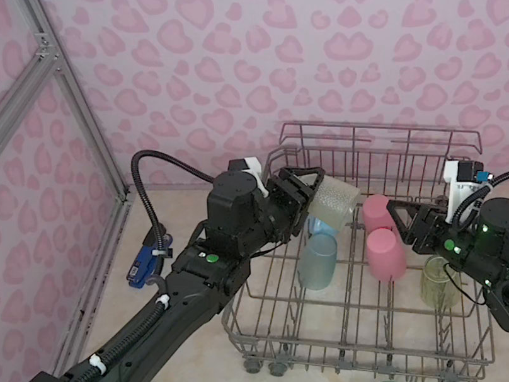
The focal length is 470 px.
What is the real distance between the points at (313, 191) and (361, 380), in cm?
41.4
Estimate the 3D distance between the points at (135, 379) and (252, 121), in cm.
76.5
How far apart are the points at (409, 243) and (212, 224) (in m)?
0.283
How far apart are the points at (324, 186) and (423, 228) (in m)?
0.170
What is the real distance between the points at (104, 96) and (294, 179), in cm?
62.1
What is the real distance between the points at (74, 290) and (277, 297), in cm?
47.0
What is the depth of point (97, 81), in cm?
102.5
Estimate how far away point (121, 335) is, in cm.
49.1
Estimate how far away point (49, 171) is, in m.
0.973
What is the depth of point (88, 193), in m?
1.130
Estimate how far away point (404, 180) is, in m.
1.126
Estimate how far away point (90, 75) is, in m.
1.022
